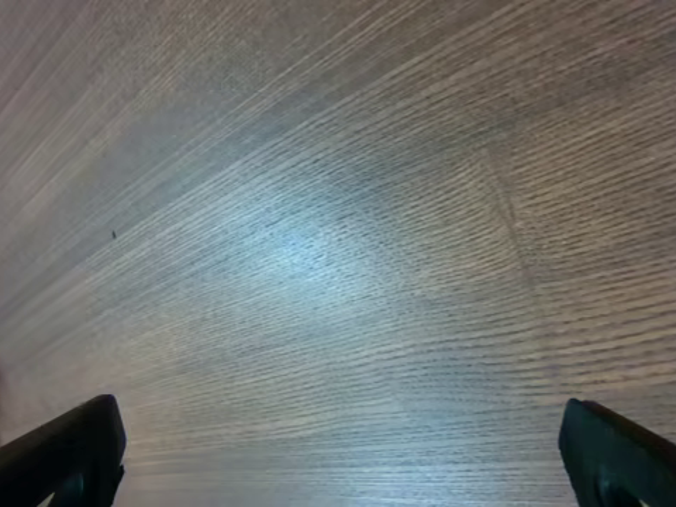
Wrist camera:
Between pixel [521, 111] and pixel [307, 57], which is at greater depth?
pixel [307, 57]

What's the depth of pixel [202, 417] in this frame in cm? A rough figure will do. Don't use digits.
thirty centimetres

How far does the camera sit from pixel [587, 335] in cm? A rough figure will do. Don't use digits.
seventeen centimetres

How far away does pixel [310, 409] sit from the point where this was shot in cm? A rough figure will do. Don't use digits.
twenty-five centimetres

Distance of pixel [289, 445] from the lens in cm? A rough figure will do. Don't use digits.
twenty-six centimetres

